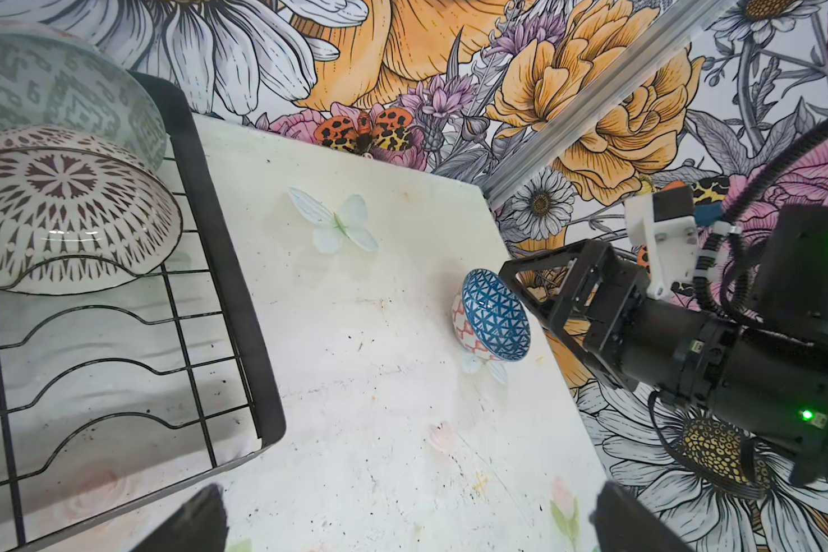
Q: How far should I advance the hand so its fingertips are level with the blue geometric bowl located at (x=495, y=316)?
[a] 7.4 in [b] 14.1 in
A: b
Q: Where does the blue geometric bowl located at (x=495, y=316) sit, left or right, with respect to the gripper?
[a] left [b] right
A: b
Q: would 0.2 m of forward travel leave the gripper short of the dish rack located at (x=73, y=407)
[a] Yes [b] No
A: b
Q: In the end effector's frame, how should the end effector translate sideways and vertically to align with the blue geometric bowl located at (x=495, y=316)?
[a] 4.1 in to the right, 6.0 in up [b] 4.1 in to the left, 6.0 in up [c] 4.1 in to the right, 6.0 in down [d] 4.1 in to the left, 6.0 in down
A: c
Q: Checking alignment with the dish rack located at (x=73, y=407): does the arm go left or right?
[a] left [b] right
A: a
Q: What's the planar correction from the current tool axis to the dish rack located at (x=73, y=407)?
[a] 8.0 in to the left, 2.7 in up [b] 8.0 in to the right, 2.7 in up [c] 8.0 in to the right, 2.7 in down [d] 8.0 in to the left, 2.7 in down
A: d
